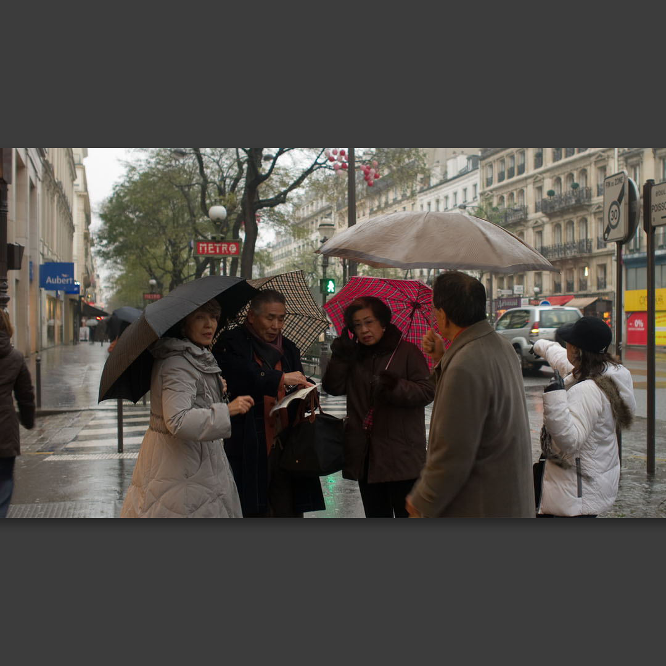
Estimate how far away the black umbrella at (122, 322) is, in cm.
640.6
